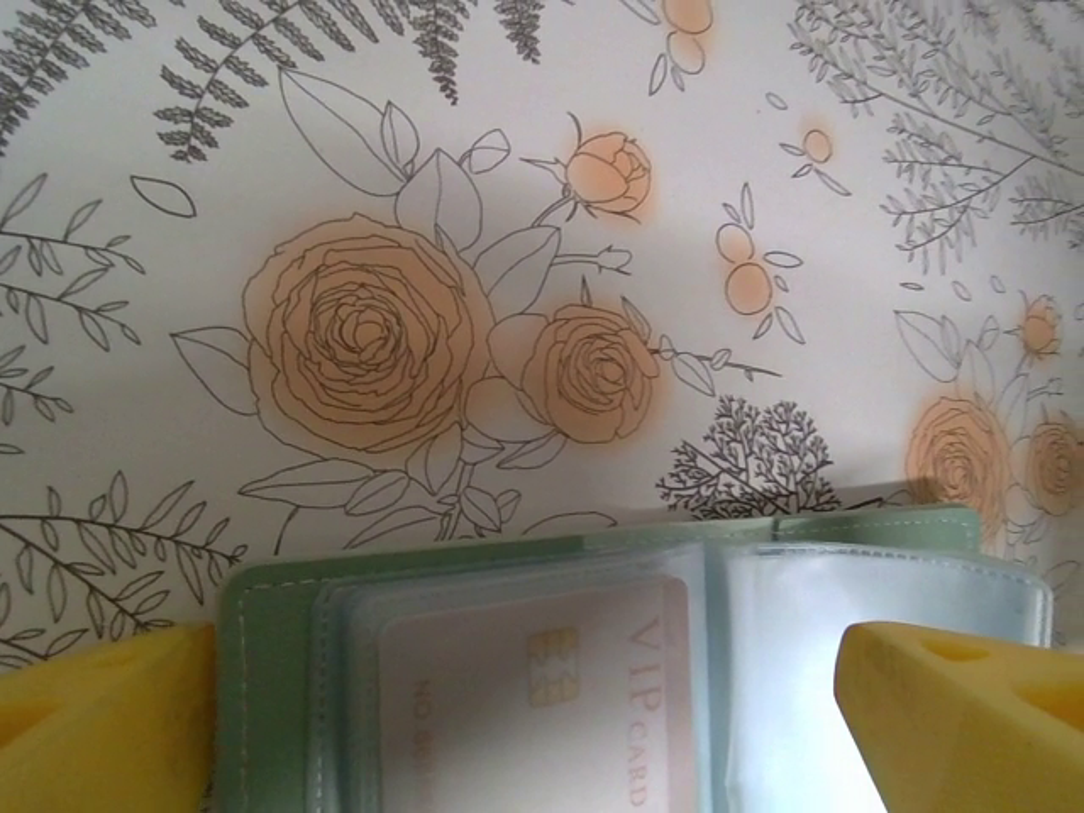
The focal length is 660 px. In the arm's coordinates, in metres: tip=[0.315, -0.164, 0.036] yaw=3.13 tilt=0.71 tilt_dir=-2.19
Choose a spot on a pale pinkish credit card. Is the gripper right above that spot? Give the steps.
Pale pinkish credit card: pixel (547, 703)
Spot straight below the gripper: (538, 638)
Offset right in the picture ≈ 0.001 m
Offset up in the picture ≈ -0.010 m
Picture right, in the arm's axes = (cos(yaw), sin(yaw)) = (cos(3.13), sin(3.13)) = (-1.000, 0.012)
Picture up, in the arm's axes = (-sin(yaw), cos(yaw)) = (-0.012, -1.000)
Move = offset right × picture right + offset up × picture up = 0.001 × (-1.000, 0.012) + (-0.010) × (-0.012, -1.000) = (-0.001, 0.010) m
New position = tip + move = (0.315, -0.164) + (-0.001, 0.010) = (0.314, -0.154) m
Distance to move = √((-0.001)² + 0.010²) = 0.010 m
Lined up (within 0.02 m)? 0.010 < 0.02, so yes
